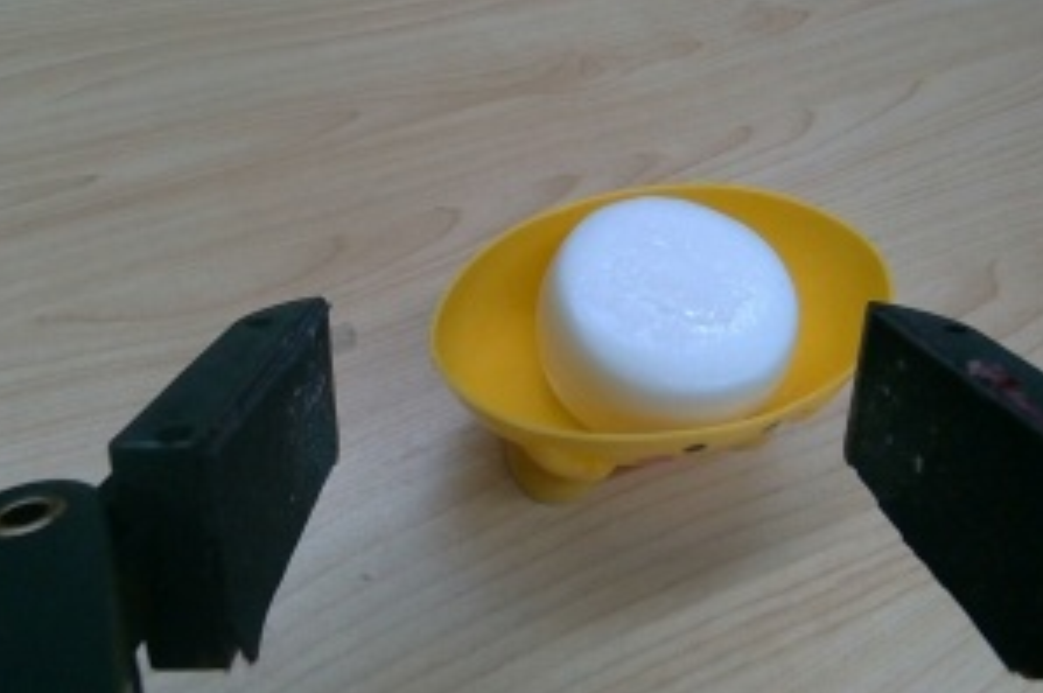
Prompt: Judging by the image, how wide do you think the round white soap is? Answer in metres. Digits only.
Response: 0.063

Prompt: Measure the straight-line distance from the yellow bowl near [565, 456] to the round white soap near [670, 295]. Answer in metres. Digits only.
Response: 0.047

